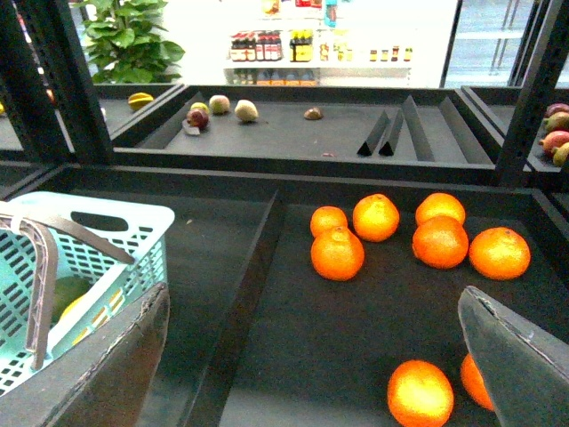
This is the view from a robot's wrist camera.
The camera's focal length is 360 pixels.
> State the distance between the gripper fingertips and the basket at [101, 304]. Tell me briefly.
Around 0.41 m to the basket.
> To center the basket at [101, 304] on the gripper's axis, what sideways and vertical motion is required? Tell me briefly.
Move the gripper 0.23 m left and 0.24 m down.
